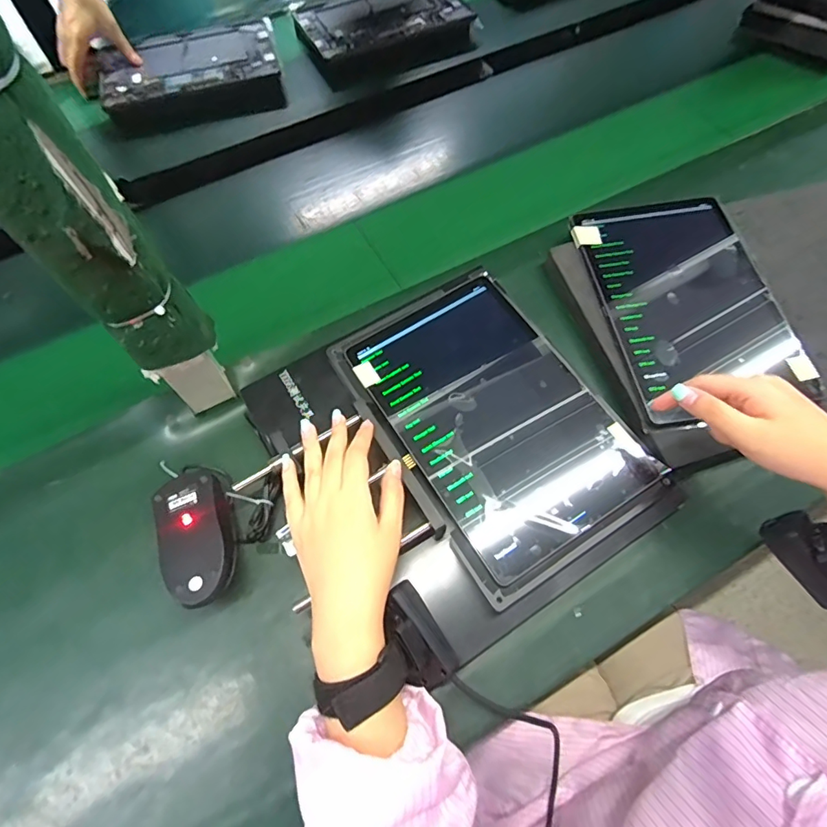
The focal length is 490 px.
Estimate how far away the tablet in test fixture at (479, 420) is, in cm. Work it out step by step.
Endpoints: (415, 302), (588, 550)
Real size ≈ 27.1 cm
Size in the image = √((588 − 415)² + (550 − 302)²) = 302 px
Depth = focal length × real size / size in the image = 490 × 27.1 / 302 = 44.0 cm
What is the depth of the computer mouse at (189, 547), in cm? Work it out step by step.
Endpoints: (188, 469), (204, 605)
Real size ≈ 11.3 cm
Size in the image = √((204 − 188)² + (605 − 469)²) = 137 px
Depth = focal length × real size / size in the image = 490 × 11.3 / 137 = 40.4 cm
